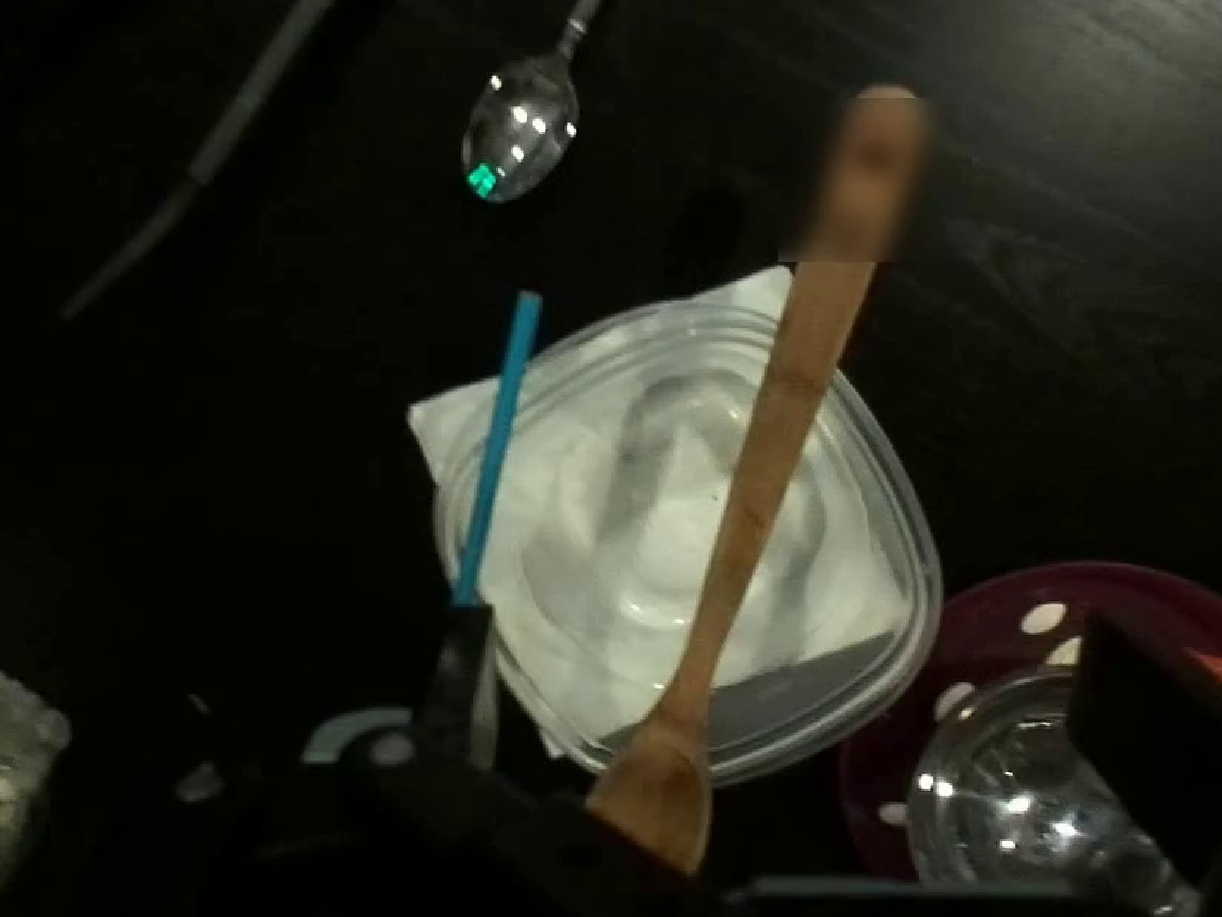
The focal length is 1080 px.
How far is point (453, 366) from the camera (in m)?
0.449
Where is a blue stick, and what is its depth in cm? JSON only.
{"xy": [530, 299], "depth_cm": 34.3}
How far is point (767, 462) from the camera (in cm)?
34.1
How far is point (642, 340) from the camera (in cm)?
42.9
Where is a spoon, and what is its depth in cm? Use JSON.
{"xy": [517, 137], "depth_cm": 40.6}
